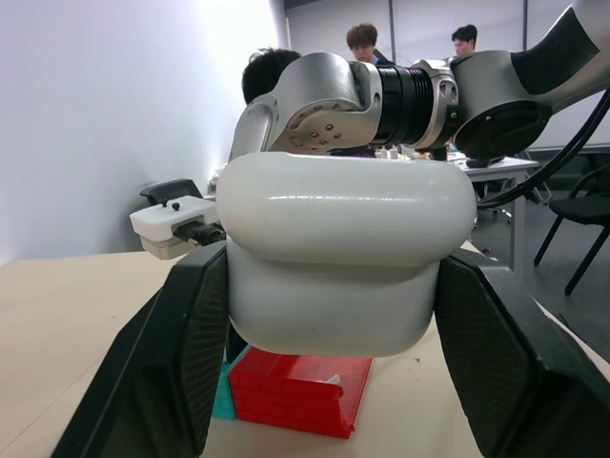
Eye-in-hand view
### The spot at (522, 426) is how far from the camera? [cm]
6.2

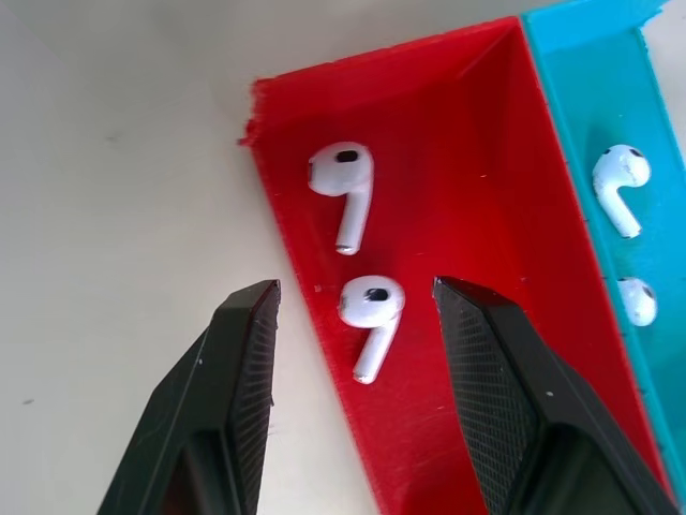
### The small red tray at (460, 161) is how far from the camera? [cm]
15.1

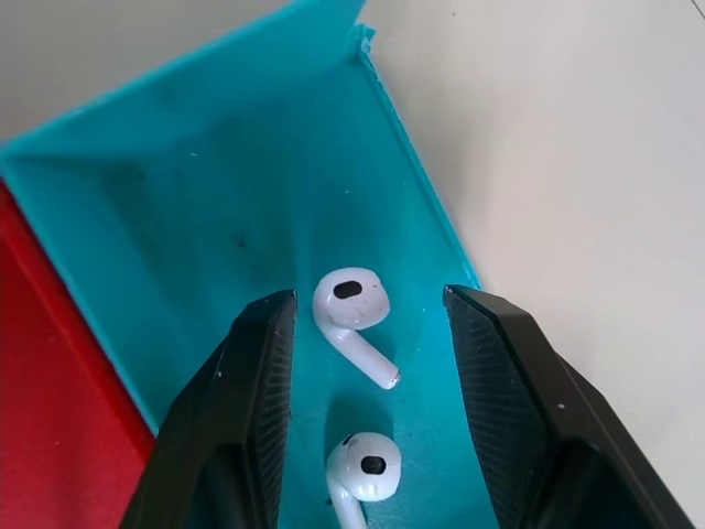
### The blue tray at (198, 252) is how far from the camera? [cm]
11.8

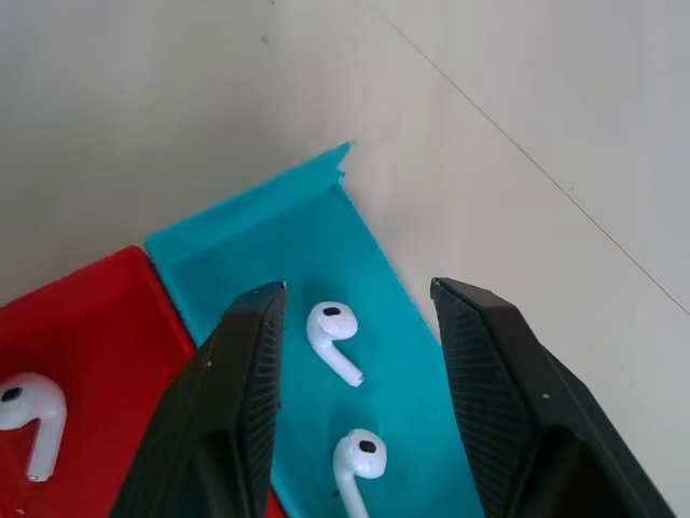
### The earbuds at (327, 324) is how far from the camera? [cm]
14.7

